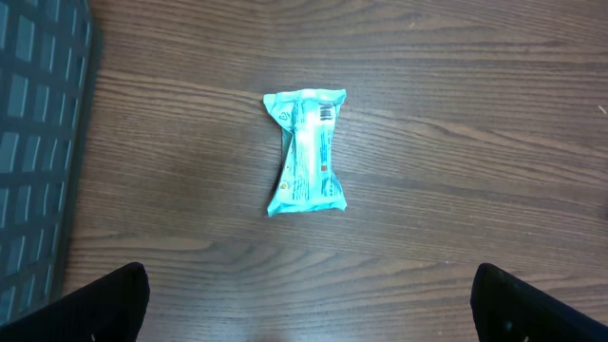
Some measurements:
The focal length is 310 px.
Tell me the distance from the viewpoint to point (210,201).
About 32.6cm from the camera.

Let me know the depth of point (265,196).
Estimated at 33.2cm.

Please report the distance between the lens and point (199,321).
32.6cm.

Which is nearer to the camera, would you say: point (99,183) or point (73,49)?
I'd say point (73,49).

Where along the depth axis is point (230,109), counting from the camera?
I'd estimate 32.6cm.

